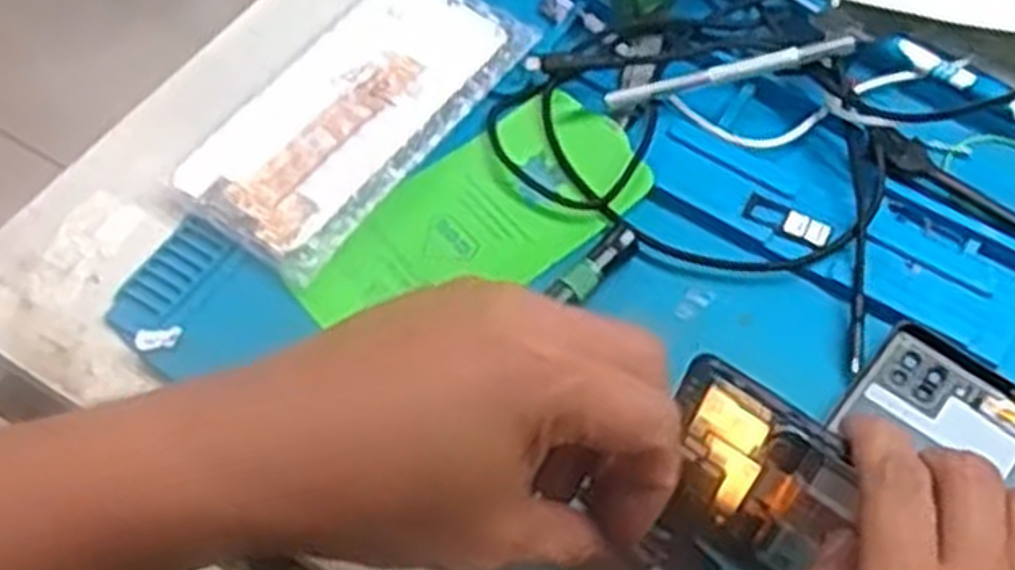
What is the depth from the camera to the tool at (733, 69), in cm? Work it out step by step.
Edges: (605, 105), (858, 38)
Real span parallel to the image plane ≈ 11.8 cm
Apparent span = sqrt((858 - 605)^2 + (105 - 38)^2) = 262 px
Focal length ≈ 1180 px
Distance from the camera = focal length * real span / apparent span = 1180 * 11.8 / 262 = 53.1 cm
